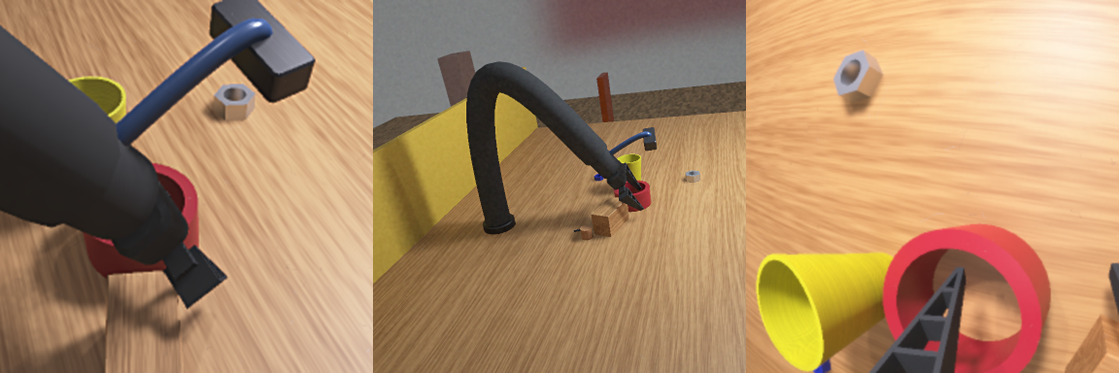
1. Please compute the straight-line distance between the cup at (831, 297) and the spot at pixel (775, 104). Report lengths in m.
0.287 m.
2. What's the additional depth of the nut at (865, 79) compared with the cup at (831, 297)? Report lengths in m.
0.090 m.
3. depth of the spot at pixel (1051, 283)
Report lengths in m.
0.171 m.
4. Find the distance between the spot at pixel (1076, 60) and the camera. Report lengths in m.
0.172 m.
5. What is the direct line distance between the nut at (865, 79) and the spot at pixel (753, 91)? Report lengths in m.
0.263 m.
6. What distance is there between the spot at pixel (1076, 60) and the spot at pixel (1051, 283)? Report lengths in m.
0.153 m.
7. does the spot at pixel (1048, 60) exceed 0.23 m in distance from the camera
No.
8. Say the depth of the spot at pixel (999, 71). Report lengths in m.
0.198 m.
